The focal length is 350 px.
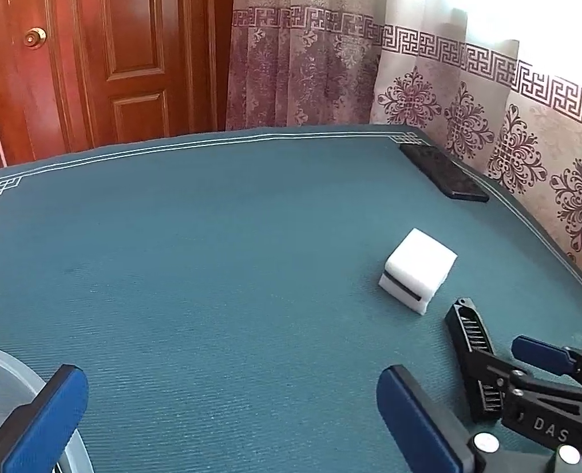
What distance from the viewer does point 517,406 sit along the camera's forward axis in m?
0.133

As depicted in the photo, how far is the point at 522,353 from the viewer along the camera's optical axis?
0.220m

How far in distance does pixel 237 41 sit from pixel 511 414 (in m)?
0.915

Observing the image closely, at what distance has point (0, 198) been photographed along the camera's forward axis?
1.093 feet

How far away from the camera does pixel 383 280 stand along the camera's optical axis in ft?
0.895

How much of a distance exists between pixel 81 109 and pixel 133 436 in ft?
3.572

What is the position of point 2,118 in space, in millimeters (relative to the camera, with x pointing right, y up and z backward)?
(-915, 424, -817)

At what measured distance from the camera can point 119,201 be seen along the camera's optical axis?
34.1 cm

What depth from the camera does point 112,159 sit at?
422 millimetres

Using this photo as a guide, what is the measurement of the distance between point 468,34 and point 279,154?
387 mm

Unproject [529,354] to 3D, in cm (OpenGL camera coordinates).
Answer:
(18.8, -8.2, -21.4)

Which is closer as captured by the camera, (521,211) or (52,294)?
(52,294)

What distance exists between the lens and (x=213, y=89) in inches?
42.78

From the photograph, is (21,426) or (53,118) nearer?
(21,426)

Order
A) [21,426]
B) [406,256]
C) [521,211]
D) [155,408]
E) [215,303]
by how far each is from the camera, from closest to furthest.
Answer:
1. [21,426]
2. [155,408]
3. [215,303]
4. [406,256]
5. [521,211]

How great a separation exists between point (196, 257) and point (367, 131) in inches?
16.63

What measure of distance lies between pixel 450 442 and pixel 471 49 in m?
0.584

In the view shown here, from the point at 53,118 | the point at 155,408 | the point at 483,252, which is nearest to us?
the point at 155,408

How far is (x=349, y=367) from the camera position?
216mm

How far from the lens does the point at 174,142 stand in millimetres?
477

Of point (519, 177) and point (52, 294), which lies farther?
point (519, 177)

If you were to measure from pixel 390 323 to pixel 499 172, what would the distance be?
1.258ft

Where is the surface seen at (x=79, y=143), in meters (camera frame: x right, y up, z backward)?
(-0.675, 0.323, -0.975)
